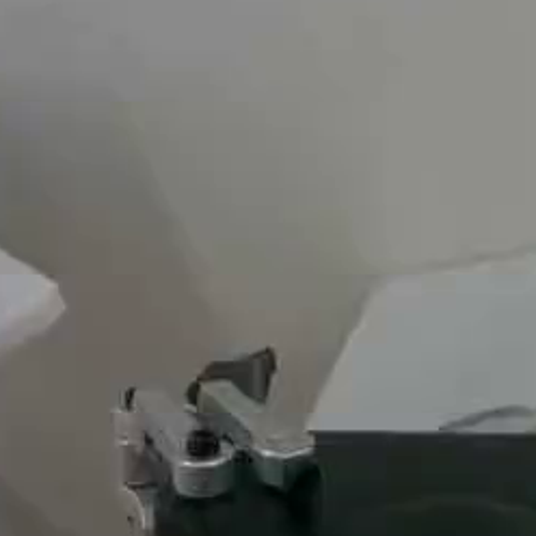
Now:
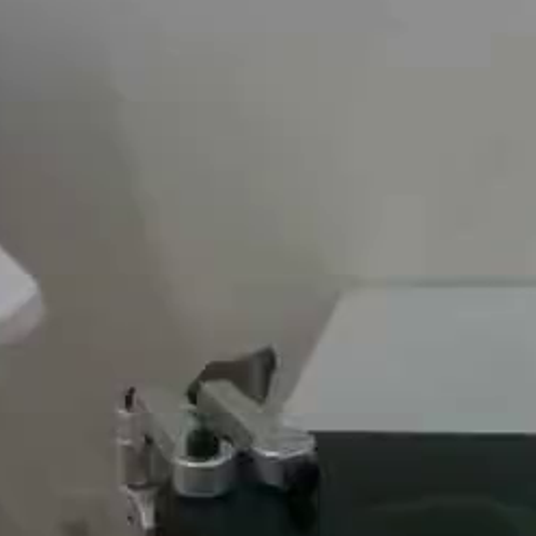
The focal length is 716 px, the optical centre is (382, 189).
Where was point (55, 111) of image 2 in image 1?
[82, 159]
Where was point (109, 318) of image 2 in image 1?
[162, 353]
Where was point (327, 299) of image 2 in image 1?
[362, 298]
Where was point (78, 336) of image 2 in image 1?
[137, 375]
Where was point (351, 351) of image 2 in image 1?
[385, 336]
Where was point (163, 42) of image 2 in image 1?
[168, 75]
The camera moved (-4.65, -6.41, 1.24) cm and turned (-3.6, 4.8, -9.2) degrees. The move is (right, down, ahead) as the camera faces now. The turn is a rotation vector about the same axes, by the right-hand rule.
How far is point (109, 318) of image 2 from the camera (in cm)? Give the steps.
Match in image 1: (162, 353)
Lens distortion: small
Without the rotation = (162, 353) rotated by (3.6, -4.8, 9.2) degrees = (77, 268)
Disparity in y = 268 - 318 = -50 px
Pixels from centre = 268 - 189 = 79 px
Depth = (focal length · move down - pixels from centre · move ahead) / disparity = (716 · (-6.41) - 79 · 1.24) / (-50) = (-4589.56 - 97.96) / (-50) = -4687.52 / (-50) = 93.8 cm
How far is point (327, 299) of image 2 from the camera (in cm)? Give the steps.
Match in image 1: (362, 298)
Lens distortion: small
Without the rotation = (362, 298) rotated by (3.6, -4.8, 9.2) degrees = (289, 244)
Disparity in y = 244 - 299 = -55 px
Pixels from centre = 244 - 189 = 55 px
Depth = (focal length · move down - pixels from centre · move ahead) / disparity = (716 · (-6.41) - 55 · 1.24) / (-55) = (-4589.56 - 68.2) / (-55) = -4657.76 / (-55) = 84.7 cm
